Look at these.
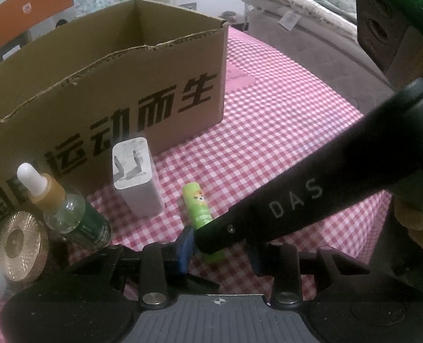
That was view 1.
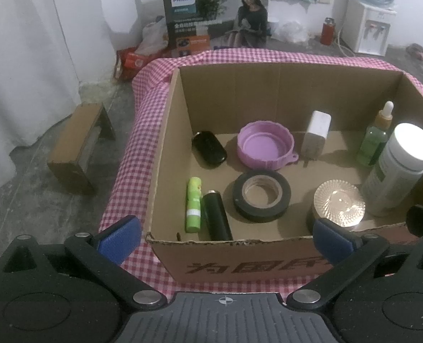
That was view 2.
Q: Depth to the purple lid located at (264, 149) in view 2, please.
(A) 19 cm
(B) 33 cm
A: (B)
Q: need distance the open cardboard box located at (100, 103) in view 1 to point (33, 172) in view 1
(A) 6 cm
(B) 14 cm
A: (A)
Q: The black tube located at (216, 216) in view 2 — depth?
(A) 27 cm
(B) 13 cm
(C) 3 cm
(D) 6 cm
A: (A)
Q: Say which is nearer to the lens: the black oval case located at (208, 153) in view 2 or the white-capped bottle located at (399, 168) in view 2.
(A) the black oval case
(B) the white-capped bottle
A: (B)
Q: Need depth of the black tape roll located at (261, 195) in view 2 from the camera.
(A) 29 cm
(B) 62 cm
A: (A)
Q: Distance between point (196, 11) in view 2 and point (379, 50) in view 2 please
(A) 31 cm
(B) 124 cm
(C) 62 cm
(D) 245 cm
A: (B)
